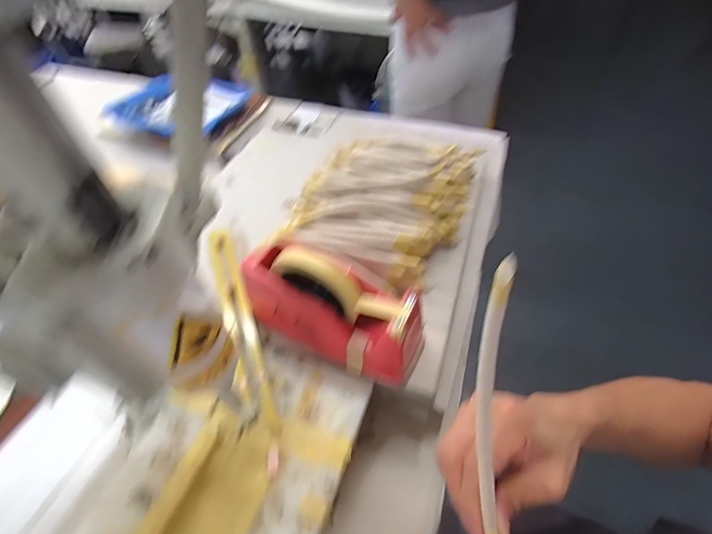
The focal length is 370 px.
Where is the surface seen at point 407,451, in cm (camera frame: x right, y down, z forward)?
(5.7, 20.3, 40.7)

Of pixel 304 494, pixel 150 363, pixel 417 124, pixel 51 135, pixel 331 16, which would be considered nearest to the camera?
pixel 51 135

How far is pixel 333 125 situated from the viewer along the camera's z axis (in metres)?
0.781

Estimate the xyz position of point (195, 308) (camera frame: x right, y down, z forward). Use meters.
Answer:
(-0.087, 0.022, 0.199)

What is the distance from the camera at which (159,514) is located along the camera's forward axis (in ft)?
1.077

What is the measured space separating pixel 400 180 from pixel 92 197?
0.395 meters

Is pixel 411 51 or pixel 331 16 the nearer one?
pixel 411 51

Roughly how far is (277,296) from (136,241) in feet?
0.715

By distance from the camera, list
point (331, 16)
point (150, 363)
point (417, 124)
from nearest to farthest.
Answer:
1. point (150, 363)
2. point (417, 124)
3. point (331, 16)

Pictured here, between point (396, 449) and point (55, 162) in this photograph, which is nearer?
point (55, 162)

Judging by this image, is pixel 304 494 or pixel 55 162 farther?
pixel 304 494

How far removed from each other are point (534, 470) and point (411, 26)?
886 millimetres

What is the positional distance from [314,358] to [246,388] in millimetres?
78

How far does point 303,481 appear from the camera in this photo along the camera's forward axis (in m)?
0.339

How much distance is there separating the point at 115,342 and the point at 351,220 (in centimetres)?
33.8

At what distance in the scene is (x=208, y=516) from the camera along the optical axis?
32.8cm

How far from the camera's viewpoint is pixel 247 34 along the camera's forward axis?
1759 millimetres

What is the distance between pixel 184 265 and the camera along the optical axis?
201mm

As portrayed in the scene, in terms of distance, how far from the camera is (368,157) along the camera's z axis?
22.00 inches

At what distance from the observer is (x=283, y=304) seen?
1.264 ft

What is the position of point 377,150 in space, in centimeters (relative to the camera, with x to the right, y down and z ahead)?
(3.4, -17.9, 56.9)

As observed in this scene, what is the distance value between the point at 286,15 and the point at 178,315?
6.378 ft

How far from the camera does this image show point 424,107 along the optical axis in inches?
39.72
